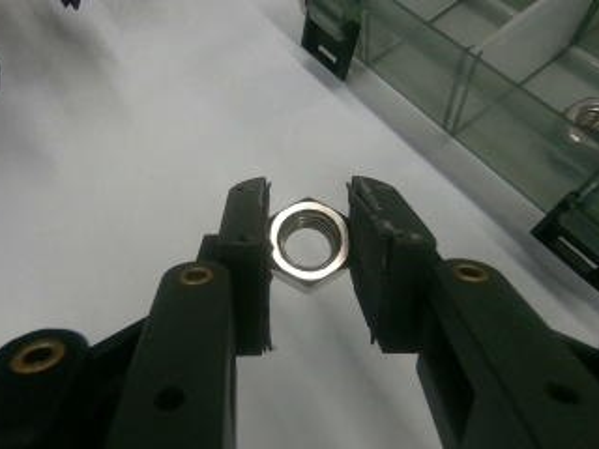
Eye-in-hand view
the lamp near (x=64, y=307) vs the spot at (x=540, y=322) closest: Not visible
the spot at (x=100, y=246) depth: 0.162 m
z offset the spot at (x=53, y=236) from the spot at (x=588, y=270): 0.045 m
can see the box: 1
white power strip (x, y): Not visible
